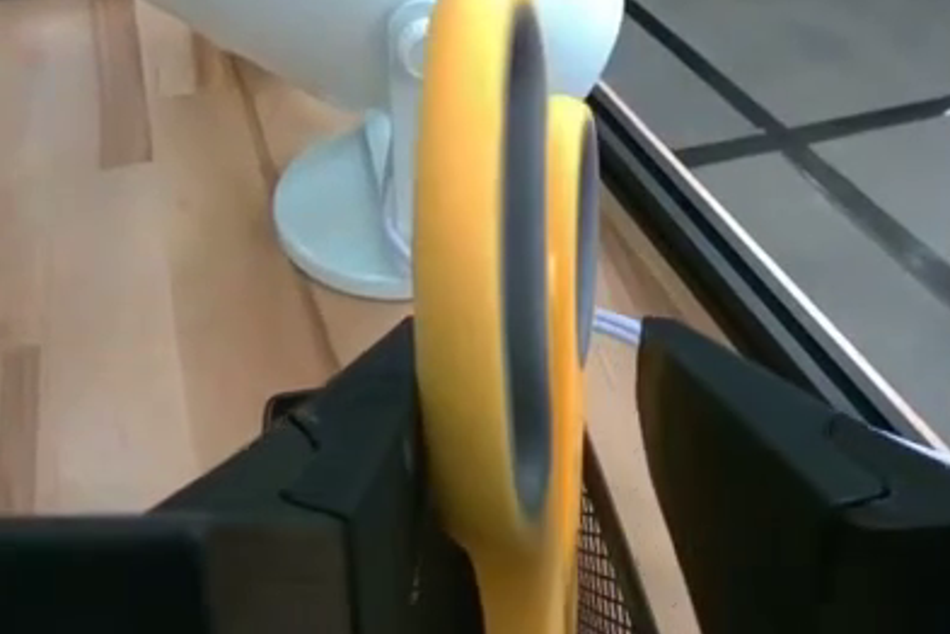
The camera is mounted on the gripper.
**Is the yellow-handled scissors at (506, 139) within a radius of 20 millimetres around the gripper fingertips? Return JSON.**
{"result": false}

